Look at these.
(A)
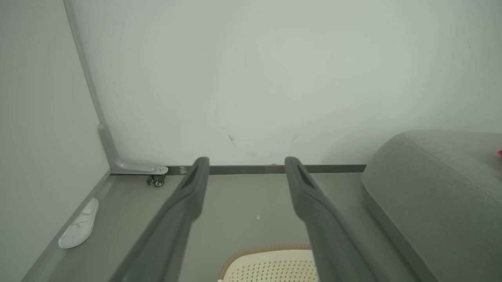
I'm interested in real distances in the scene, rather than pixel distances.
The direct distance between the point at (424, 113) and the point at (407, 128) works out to 8.6 cm.
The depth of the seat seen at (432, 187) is 42.7 cm.
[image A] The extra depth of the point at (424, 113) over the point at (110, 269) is 29.4 cm.
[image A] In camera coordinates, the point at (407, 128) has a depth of 77.8 cm.
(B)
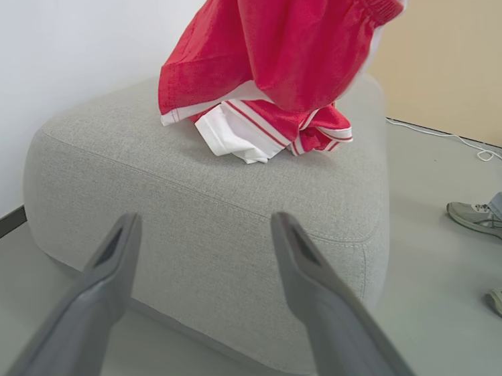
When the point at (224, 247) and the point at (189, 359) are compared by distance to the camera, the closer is the point at (224, 247).
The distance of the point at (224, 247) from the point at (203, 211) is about 4.7 cm.
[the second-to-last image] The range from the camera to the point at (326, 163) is 83.7 cm.
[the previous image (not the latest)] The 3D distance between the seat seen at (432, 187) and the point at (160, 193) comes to 78.9 cm.
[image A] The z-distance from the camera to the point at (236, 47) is 55.6 cm.
